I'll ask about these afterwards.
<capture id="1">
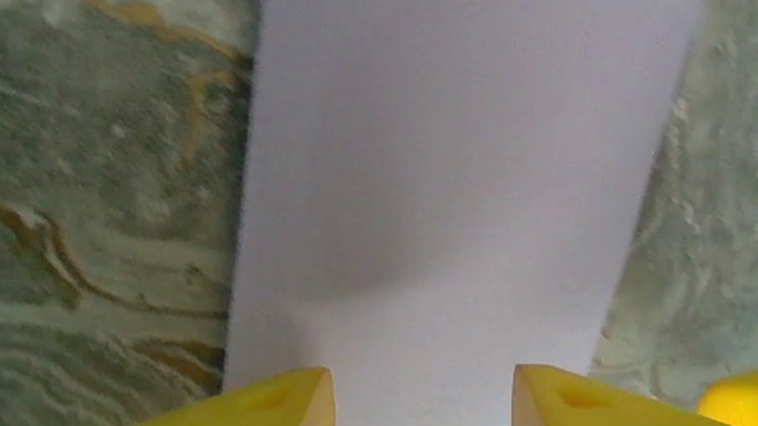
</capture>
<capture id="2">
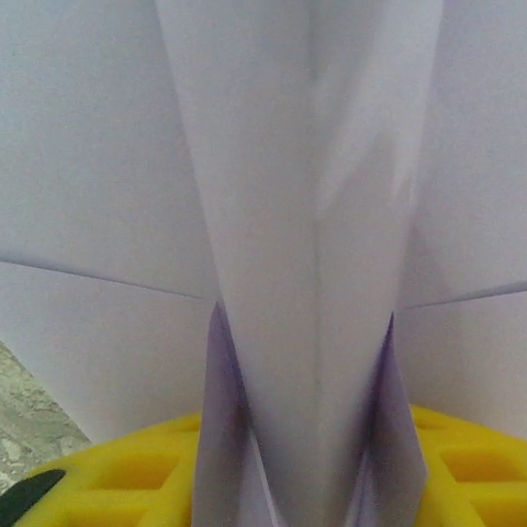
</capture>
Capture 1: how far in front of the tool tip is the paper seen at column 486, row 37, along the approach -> Looks like 32mm.
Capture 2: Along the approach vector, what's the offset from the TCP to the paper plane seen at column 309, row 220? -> Approx. 5mm.
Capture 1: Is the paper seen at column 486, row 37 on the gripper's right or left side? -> Going by the photo, right.
